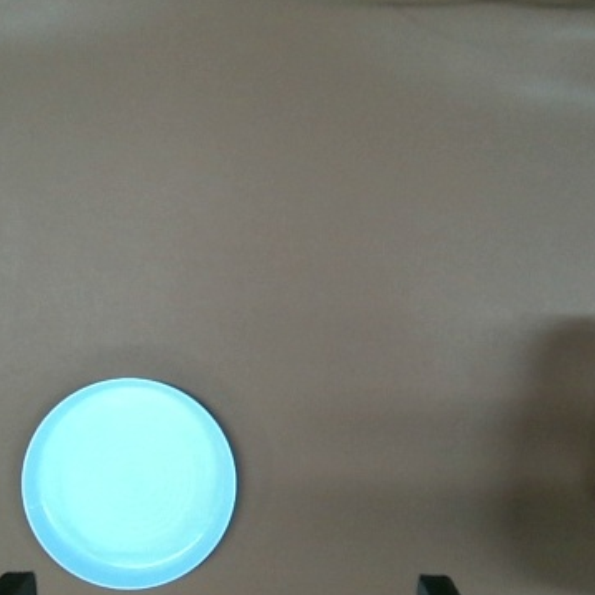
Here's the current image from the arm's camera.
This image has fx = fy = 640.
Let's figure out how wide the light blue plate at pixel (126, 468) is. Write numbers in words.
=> nineteen centimetres
